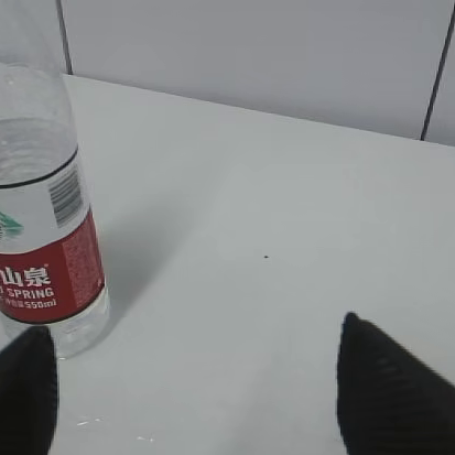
how far ahead of the gripper tips is the bottle located at (24, 220) along its axis
134 millimeters
lateral delta fingertips to the bottle located at (24, 220)
left: 77 millimeters
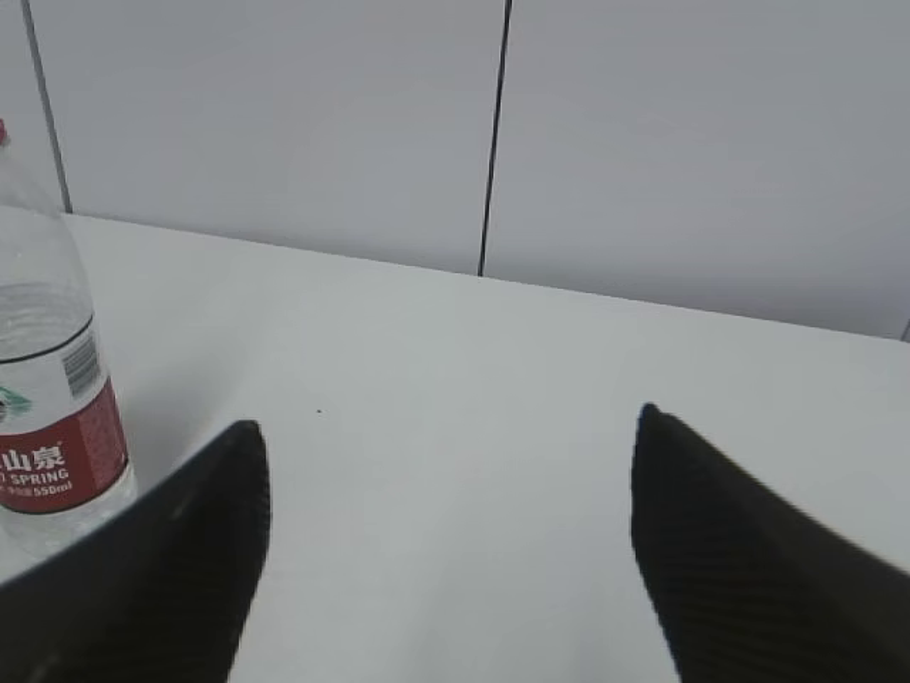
how far ahead of the gripper tips is the bottle located at (50, 386) along its axis
166 millimeters
lateral delta fingertips to the bottle located at (50, 386)
left: 168 millimeters
